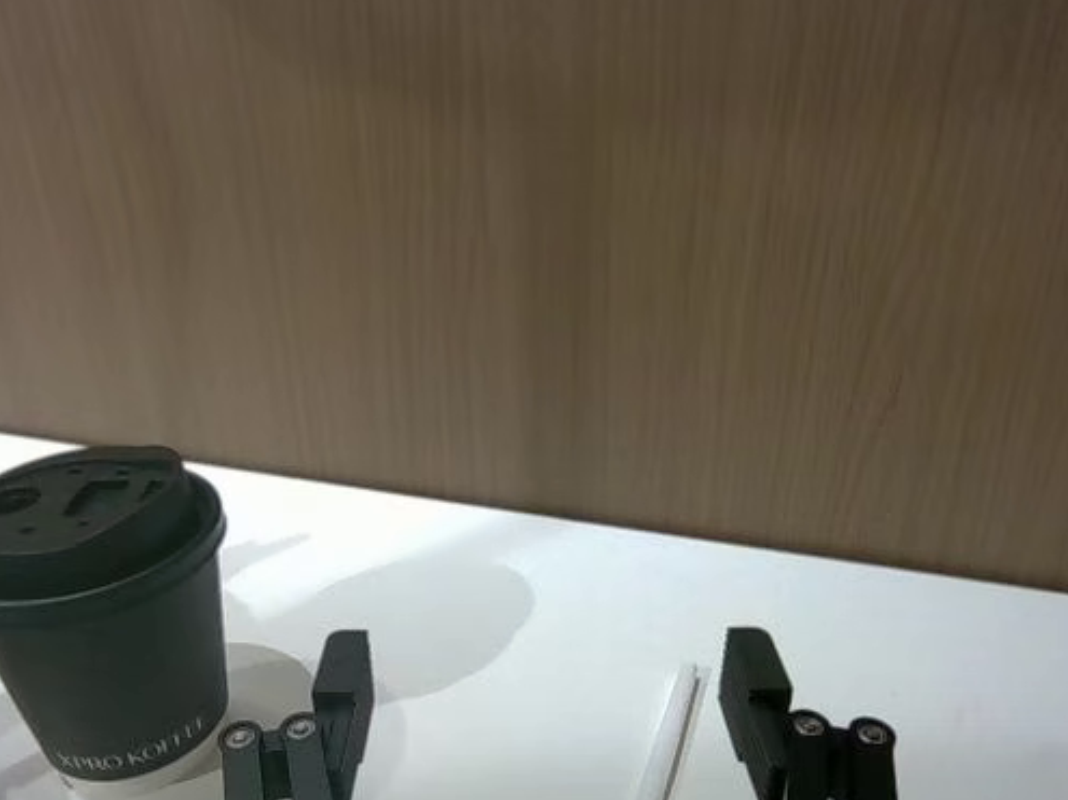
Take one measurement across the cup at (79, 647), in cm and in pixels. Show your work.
Actual size: about 11.8 cm
Endpoints: (75, 452), (83, 790)
Size in pixels = sqrt((83 - 75)^2 + (790 - 452)^2) = 338 px
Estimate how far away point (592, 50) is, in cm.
34.5
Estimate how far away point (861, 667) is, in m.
0.35
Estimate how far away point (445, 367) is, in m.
0.44
